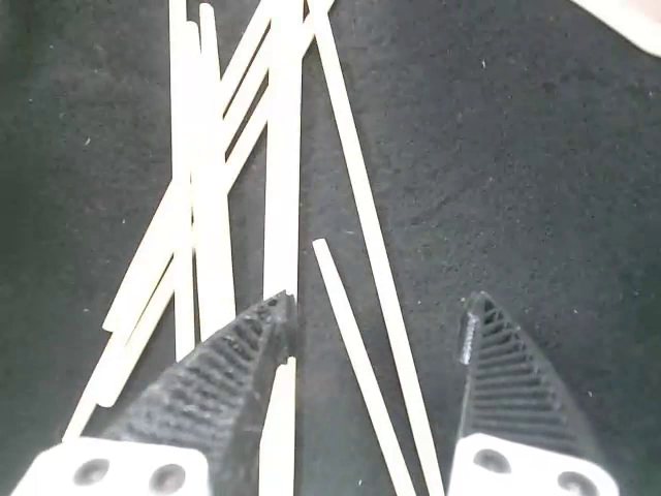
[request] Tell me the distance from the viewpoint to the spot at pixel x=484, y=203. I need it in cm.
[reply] Approx. 15.8 cm.
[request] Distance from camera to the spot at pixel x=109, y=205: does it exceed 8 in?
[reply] No.
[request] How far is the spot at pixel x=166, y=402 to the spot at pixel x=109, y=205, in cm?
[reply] Approx. 9.5 cm.
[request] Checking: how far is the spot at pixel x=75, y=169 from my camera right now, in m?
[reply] Approx. 0.162 m.
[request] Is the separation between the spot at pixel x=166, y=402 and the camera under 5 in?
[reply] Yes.
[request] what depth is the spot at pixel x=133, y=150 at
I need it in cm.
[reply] Approx. 16.2 cm.
